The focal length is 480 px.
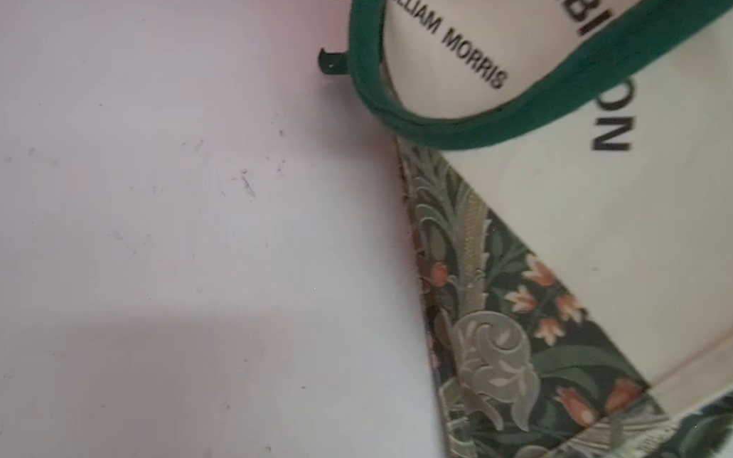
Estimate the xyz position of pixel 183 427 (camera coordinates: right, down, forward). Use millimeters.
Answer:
(-91, 91, 218)

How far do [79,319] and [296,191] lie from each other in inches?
5.90

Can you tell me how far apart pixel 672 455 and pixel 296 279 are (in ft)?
0.684

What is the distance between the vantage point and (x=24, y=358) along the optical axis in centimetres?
21.4

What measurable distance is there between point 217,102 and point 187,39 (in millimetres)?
71

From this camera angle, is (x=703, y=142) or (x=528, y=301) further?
(x=528, y=301)

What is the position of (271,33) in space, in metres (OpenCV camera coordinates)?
(-0.081, -0.151, 0.402)

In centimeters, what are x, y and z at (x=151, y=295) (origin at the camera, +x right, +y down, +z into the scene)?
(-12.1, 3.5, 25.0)

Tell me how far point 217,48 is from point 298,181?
0.449ft

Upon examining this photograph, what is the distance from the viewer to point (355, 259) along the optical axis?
0.299m

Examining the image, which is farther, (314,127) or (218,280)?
(314,127)

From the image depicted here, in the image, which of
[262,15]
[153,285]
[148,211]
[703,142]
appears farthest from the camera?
[262,15]

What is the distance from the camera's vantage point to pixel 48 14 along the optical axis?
0.352m

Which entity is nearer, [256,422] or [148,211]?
[256,422]

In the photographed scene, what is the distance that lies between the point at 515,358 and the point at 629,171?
8.9 centimetres

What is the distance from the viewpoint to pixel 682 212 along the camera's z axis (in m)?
0.186

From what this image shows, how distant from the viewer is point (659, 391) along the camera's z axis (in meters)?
0.192

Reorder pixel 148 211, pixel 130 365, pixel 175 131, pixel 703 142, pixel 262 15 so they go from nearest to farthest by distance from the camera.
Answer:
1. pixel 703 142
2. pixel 130 365
3. pixel 148 211
4. pixel 175 131
5. pixel 262 15

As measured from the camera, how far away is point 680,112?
0.182 meters

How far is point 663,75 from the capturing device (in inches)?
7.21

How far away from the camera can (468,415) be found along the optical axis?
0.262 m

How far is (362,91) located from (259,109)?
0.132m

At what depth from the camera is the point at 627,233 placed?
0.197 meters
